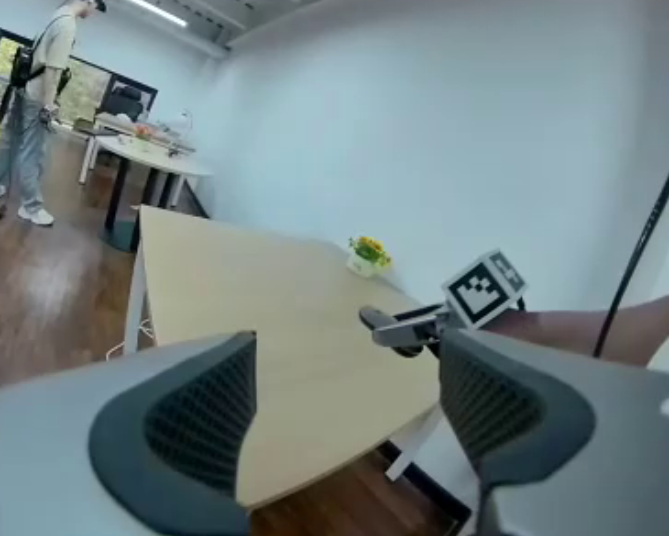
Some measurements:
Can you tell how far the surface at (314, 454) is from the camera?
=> 38.7cm.
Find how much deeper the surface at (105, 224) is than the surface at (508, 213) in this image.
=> 113.7cm.
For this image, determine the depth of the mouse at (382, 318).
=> 40.4cm.
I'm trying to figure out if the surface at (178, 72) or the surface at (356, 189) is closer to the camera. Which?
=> The surface at (356, 189).
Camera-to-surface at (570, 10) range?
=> 62.8cm.
